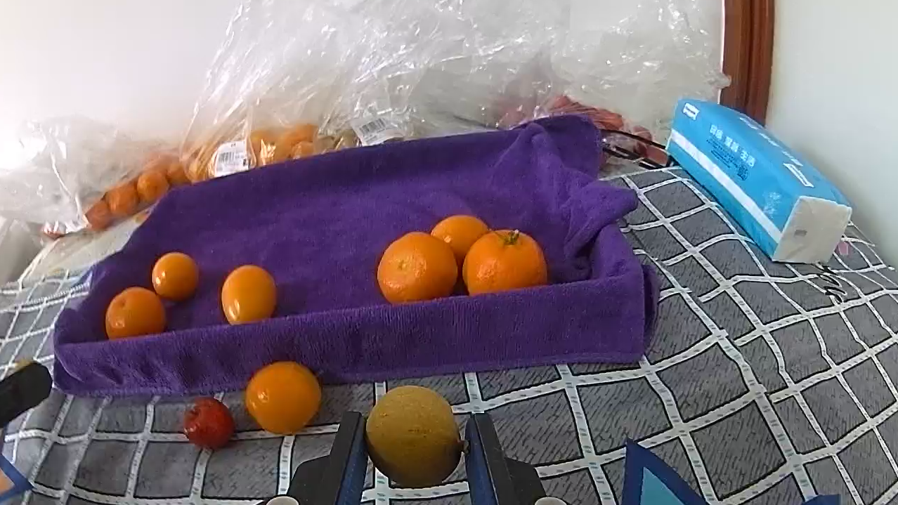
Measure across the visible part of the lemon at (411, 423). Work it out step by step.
Actual size: about 2.8 cm
Edges: (406, 385), (421, 487)
Size in pixels = sqrt((421 - 406)^2 + (487 - 385)^2) = 103 px
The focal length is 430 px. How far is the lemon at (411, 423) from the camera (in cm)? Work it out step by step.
Depth = focal length * actual size / size in pixels = 430 * 2.8 / 103 = 11.7 cm
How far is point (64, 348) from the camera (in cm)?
19.0
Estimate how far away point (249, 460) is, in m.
0.17
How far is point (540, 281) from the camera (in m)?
0.20
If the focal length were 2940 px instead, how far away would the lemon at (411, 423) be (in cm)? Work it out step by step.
Depth = focal length * actual size / size in pixels = 2940 * 2.8 / 103 = 79.9 cm
